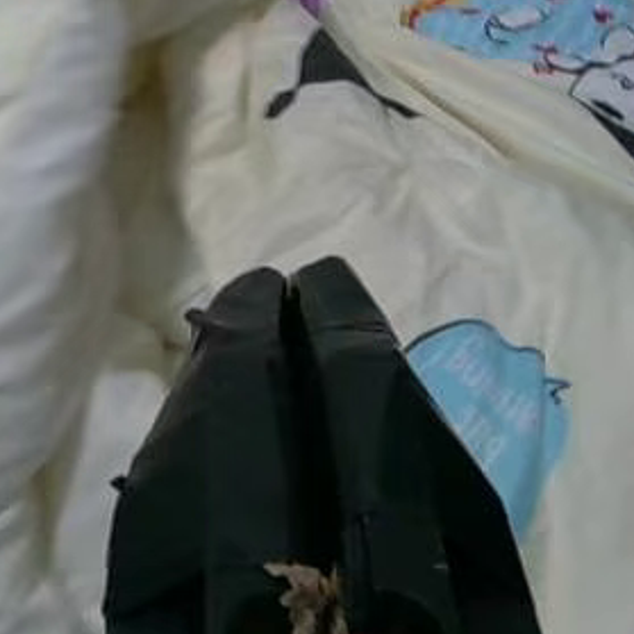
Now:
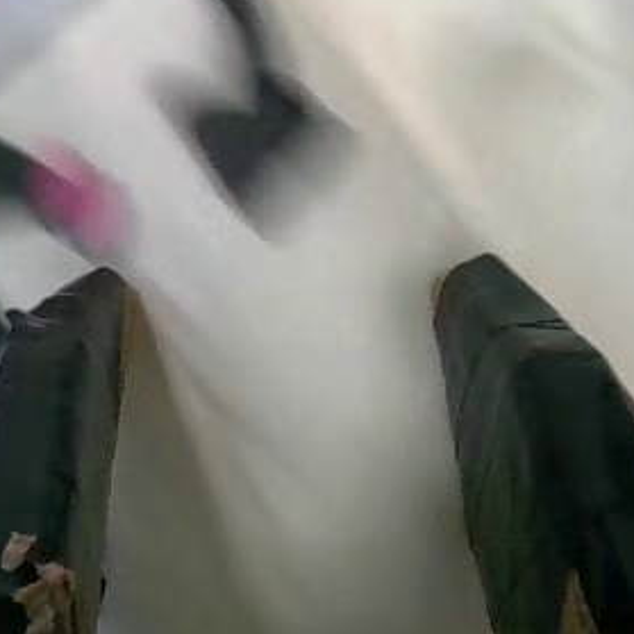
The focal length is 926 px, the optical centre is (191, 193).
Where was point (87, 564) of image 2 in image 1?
on the gripper
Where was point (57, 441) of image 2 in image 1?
on the gripper
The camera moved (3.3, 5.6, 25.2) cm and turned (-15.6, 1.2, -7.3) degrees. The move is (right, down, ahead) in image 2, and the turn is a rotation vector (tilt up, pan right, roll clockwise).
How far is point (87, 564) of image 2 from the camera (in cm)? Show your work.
Same point in image 1: it moves with the camera, so can't triangulate
Estimated depth ≈ 7.5 cm
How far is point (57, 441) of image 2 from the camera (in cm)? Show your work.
Same point in image 1: it moves with the camera, so can't triangulate
Estimated depth ≈ 7.4 cm
